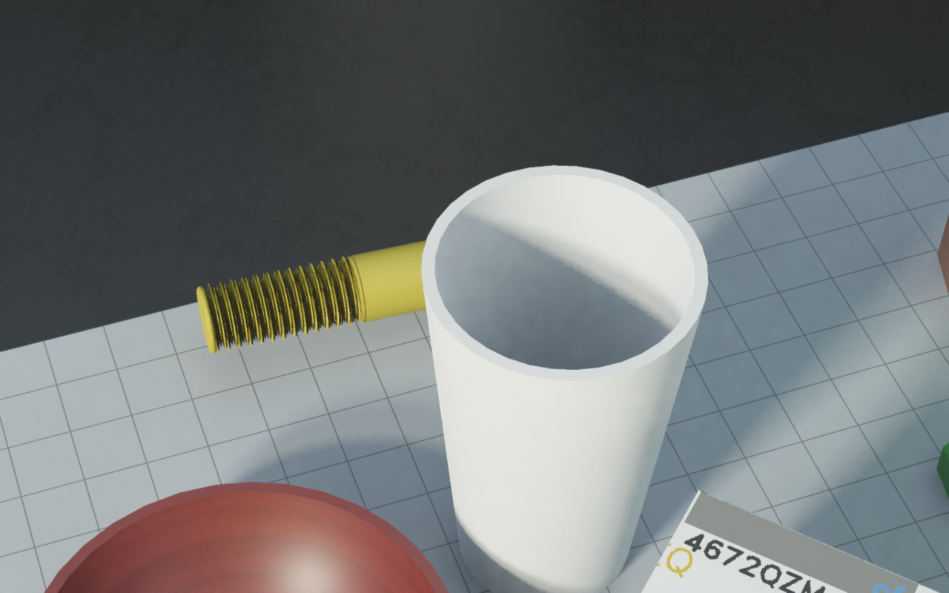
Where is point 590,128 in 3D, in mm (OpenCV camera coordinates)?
(100, -145, 1819)

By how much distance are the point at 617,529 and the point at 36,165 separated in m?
1.326

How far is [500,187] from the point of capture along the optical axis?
499 mm

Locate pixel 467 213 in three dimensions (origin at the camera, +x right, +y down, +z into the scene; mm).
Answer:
(-2, -20, 496)

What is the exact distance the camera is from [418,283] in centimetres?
59.2

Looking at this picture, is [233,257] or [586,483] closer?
[586,483]

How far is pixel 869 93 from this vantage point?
1855 mm

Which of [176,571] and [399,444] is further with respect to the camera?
[399,444]

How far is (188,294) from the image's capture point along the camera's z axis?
5.537 ft

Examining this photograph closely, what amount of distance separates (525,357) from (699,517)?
0.081 metres

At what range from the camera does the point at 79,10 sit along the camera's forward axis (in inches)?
75.05

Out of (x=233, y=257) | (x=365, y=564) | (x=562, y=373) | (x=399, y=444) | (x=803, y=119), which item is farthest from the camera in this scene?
(x=803, y=119)

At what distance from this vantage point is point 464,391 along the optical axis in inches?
18.96

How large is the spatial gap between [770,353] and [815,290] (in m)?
0.028

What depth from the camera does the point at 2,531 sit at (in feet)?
1.839

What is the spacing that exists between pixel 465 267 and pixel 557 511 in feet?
0.205

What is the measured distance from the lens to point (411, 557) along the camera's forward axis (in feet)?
1.708

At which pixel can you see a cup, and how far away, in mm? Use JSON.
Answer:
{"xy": [561, 307], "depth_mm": 532}
